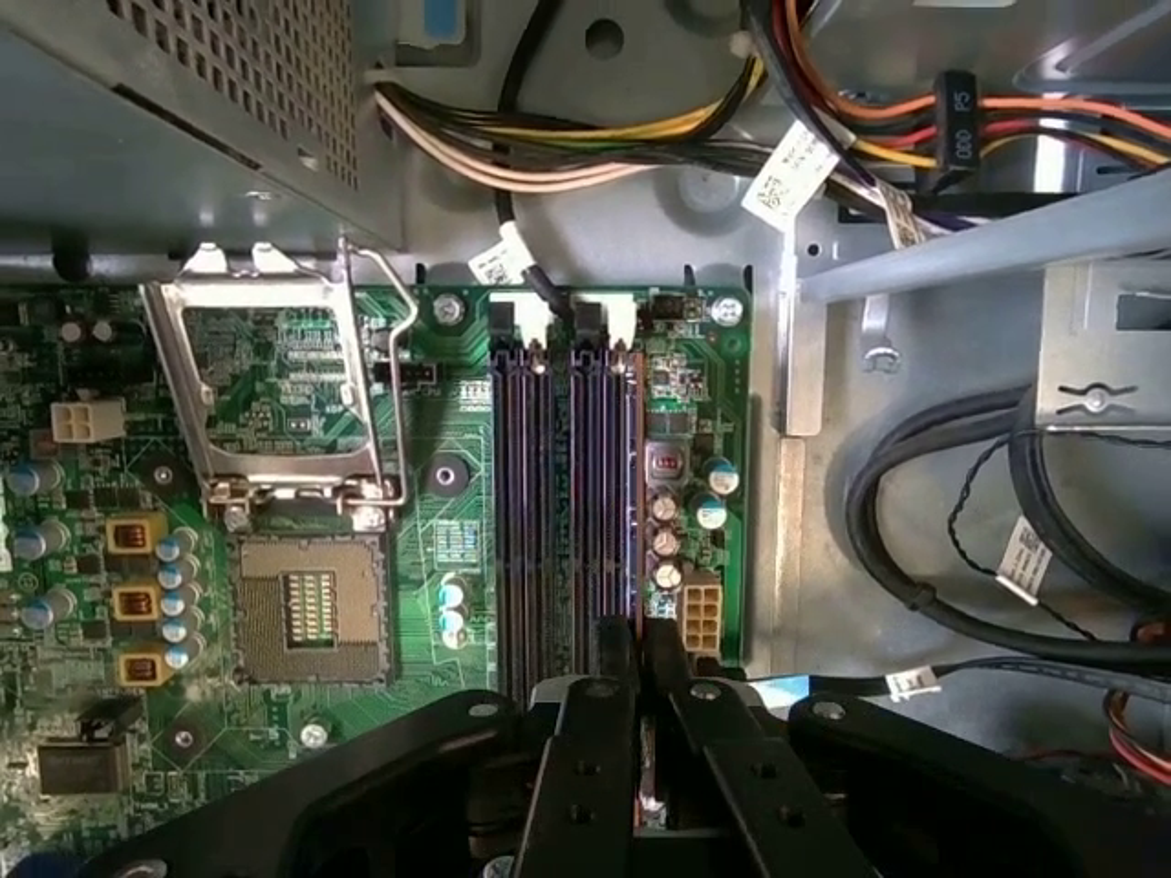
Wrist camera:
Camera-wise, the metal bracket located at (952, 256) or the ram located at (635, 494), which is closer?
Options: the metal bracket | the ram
the metal bracket
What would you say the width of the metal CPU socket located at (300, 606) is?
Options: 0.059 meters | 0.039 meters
0.039 meters
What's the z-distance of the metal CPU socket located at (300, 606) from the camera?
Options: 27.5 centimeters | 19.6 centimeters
19.6 centimeters
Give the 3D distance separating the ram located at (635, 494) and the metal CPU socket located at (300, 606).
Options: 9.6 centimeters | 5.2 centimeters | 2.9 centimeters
9.6 centimeters
